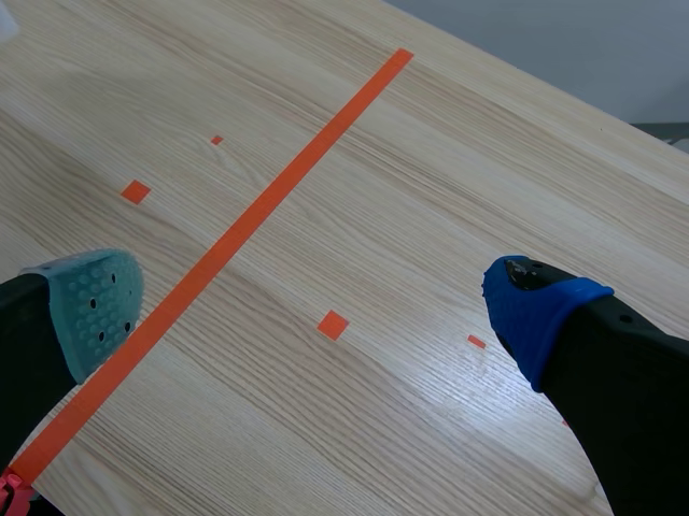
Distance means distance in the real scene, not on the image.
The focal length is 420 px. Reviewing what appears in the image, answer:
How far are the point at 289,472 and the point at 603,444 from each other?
10.38 inches

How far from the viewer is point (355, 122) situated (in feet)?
1.435

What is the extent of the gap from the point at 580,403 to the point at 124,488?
308 millimetres

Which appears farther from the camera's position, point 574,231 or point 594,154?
point 594,154

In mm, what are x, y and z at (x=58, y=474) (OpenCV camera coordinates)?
(-196, 147, 279)

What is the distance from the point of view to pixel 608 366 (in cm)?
7.4

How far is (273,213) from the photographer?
1.251 ft

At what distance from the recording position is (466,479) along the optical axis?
0.997 ft

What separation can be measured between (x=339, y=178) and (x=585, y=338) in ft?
1.122

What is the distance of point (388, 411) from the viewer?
0.319 metres

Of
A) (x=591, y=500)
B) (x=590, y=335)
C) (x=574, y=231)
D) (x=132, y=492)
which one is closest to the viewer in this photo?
(x=590, y=335)

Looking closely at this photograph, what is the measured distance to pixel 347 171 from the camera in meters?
0.410

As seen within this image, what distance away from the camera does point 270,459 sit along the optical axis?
0.972 feet

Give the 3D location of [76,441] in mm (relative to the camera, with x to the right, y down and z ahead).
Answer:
(-190, 129, 288)

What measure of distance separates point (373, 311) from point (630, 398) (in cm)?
28.4

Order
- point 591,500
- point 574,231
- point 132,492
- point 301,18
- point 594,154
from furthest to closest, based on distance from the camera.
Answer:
point 301,18 → point 594,154 → point 574,231 → point 591,500 → point 132,492

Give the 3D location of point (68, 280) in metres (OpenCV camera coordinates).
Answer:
(-0.059, 0.005, 0.087)

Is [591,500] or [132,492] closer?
[132,492]

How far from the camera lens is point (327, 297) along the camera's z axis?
1.157 ft

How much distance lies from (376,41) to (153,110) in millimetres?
263

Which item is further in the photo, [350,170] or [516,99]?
[516,99]

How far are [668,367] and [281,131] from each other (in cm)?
40.3

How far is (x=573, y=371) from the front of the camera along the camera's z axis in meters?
0.083
